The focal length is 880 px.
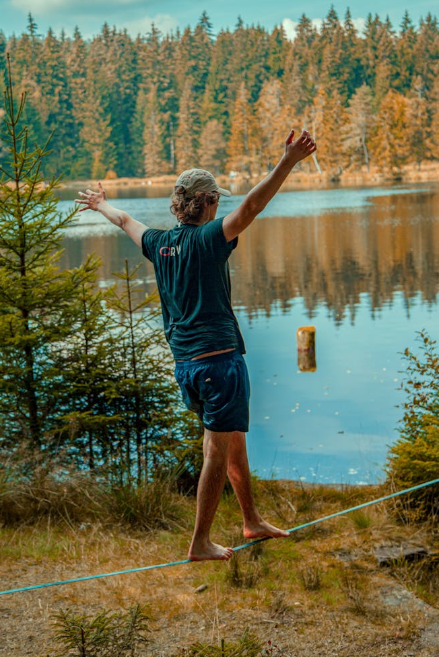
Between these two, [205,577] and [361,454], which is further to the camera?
[361,454]

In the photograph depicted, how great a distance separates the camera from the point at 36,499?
564cm

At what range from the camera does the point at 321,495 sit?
6407mm

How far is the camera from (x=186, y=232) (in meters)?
3.11

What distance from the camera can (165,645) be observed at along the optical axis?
3897 millimetres

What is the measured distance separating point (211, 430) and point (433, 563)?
88.7 inches

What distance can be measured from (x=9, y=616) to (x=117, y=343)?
285cm

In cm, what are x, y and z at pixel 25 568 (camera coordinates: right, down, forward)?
(-108, 133, 487)

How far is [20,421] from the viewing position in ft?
21.2

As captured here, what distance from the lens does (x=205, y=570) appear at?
4.88 m

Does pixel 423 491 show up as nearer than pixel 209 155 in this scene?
Yes

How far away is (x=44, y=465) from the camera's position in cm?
587

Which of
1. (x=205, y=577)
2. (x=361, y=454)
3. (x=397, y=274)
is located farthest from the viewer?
(x=397, y=274)

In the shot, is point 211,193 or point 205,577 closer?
point 211,193

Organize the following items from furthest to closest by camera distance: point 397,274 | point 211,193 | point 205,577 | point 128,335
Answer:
1. point 397,274
2. point 128,335
3. point 205,577
4. point 211,193

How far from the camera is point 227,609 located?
431 cm

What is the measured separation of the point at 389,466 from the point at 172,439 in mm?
1593

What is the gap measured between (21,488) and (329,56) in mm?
75543

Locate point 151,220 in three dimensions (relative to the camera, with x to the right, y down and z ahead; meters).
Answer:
(-2.50, -4.01, 32.26)

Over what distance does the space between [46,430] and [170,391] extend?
982 millimetres

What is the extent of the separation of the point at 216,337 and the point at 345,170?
66345 mm

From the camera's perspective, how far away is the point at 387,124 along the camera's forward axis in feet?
206

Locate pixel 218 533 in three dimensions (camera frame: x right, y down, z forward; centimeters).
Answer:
(-1, 127, 544)
